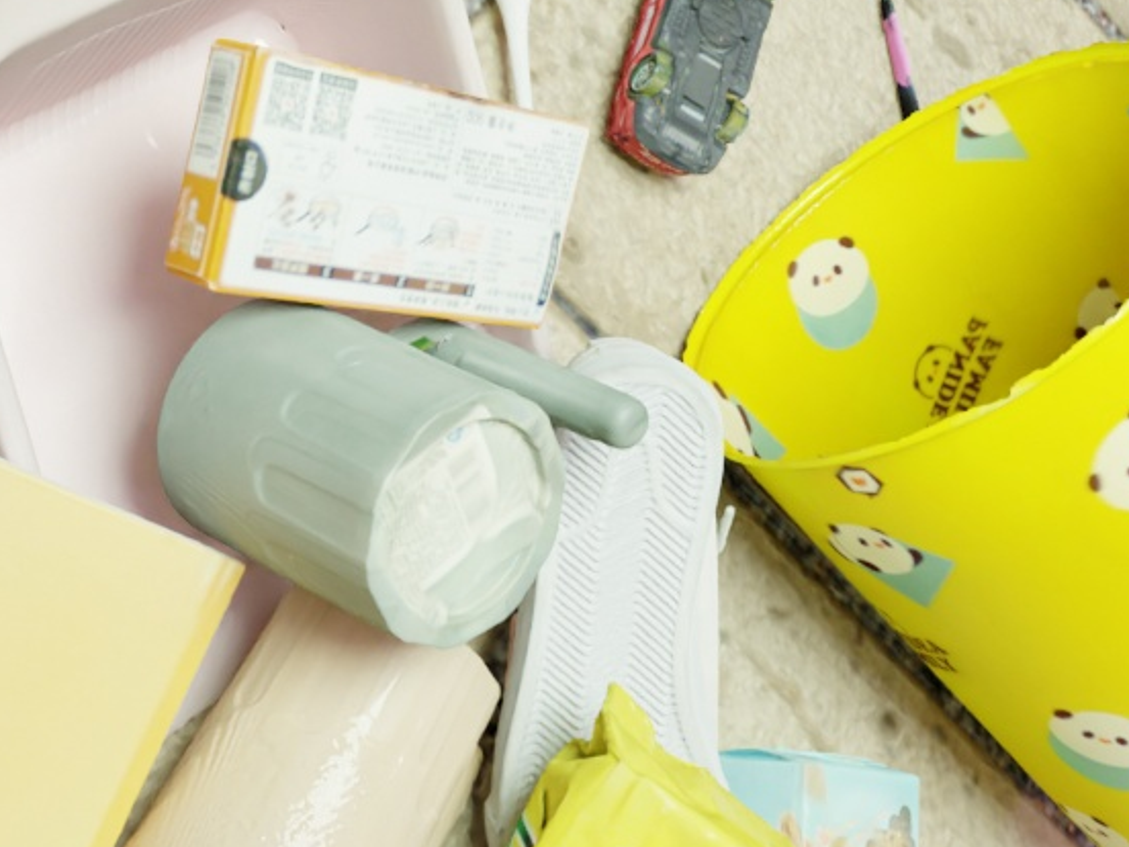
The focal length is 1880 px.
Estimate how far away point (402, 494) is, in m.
0.545
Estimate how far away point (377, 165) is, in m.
0.600
